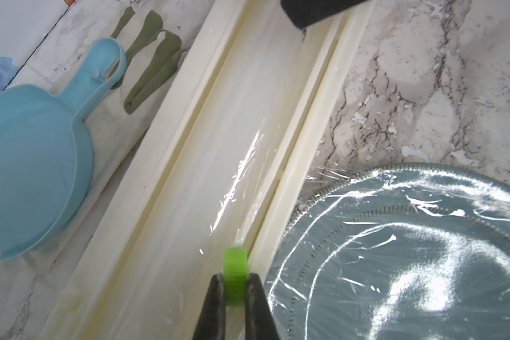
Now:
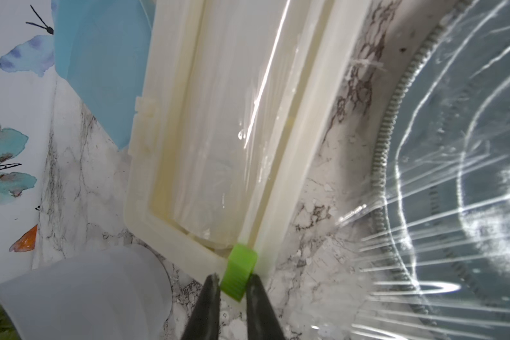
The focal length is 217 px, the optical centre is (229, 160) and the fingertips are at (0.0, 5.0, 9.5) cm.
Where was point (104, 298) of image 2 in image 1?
out of view
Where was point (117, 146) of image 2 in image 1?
[0, 251]
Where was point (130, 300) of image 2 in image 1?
out of view
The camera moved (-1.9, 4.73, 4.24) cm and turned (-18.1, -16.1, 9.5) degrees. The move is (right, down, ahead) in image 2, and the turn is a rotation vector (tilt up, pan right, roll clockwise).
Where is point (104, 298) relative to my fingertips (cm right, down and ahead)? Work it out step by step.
In image 1: out of view, so can't triangulate
Estimated depth ≈ 17.3 cm
Right of the camera ≈ -9.9 cm
Down from the camera ≈ 10.3 cm
Offset = (right, down, depth) − fingertips = (-9.9, 10.3, 17.3) − (0.0, 5.0, 9.5) = (-9.9, 5.3, 7.8) cm
Between the fingers? no
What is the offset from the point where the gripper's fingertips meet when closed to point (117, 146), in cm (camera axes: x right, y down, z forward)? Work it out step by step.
In image 1: (0, 251)
Lens distortion: small, but non-square pixels can throw off triangulation
Estimated depth ≈ 22.8 cm
Right of the camera = (x − centre x) × depth ÷ focal length = (117 − 229) × 22.8 ÷ 217 = -11.8 cm
Down from the camera = (y − centre y) × depth ÷ focal length = (146 − 160) × 22.8 ÷ 217 = -1.5 cm
Offset = (right, down, depth) − fingertips = (-11.8, -1.5, 22.8) − (0.0, 5.0, 9.5) = (-11.8, -6.5, 13.3) cm
Between the fingers? no
